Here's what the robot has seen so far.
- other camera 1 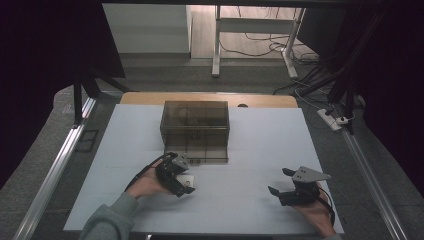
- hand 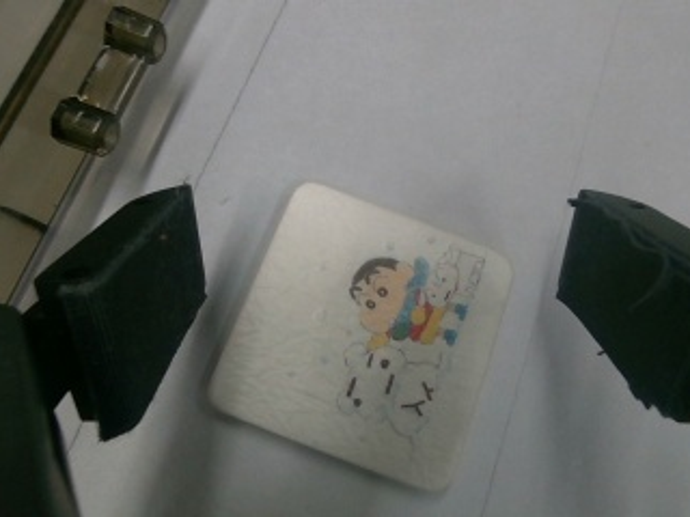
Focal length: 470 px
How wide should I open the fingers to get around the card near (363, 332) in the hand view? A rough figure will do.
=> 2 inches
